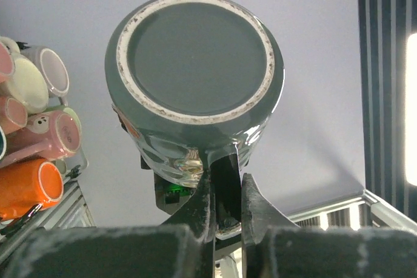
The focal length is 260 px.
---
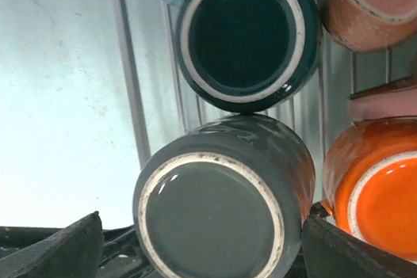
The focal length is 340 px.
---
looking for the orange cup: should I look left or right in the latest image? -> right
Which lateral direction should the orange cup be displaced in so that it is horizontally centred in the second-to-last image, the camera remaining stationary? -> right
